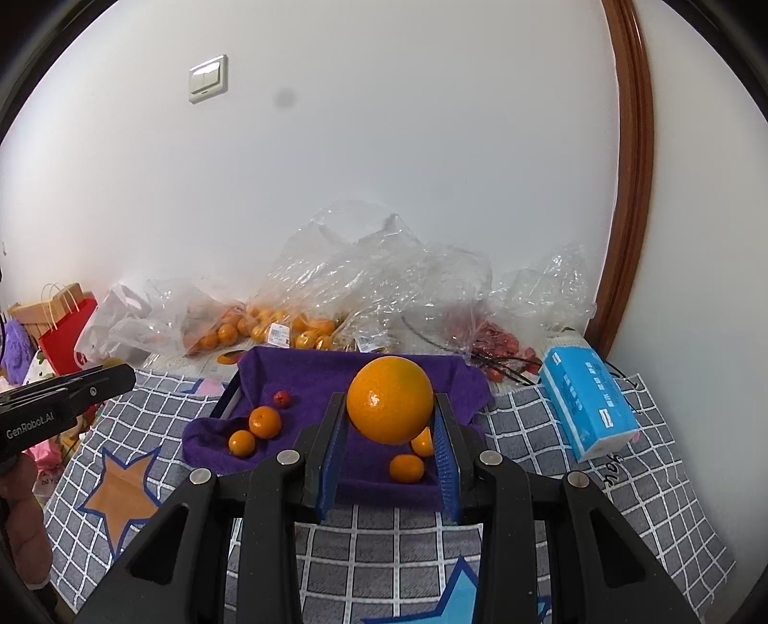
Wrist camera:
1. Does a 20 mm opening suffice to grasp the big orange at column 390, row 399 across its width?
Nope
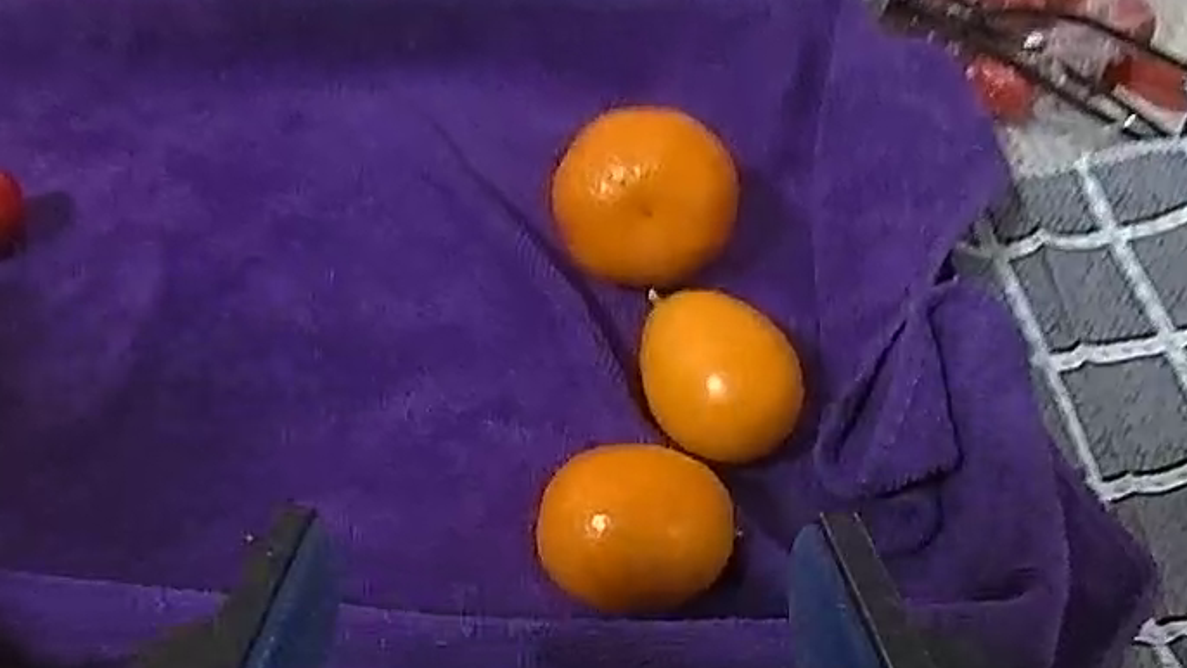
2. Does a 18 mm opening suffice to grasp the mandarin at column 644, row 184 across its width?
Nope
